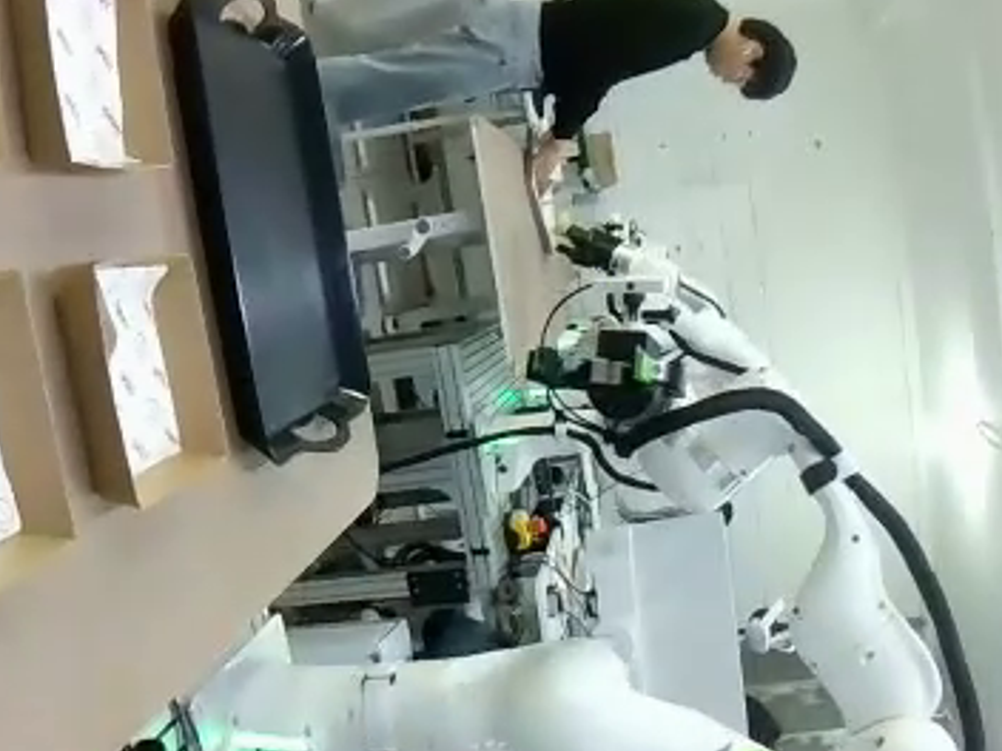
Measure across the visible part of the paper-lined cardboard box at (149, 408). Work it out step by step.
Real size ≈ 14.9 cm
Opposite edges: (123, 261), (164, 494)
Size in pixels = √((164 - 123)² + (494 - 261)²) = 237 px
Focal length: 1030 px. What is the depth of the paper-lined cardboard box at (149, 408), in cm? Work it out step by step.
Distance = focal length × real size / size in pixels = 1030 × 14.9 / 237 = 64.8 cm
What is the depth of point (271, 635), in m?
1.071
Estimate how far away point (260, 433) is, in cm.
78.3
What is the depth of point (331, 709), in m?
0.973
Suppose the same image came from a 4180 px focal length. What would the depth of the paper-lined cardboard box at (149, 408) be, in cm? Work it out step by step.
Distance = focal length × real size / size in pixels = 4180 × 14.9 / 237 = 262.8 cm
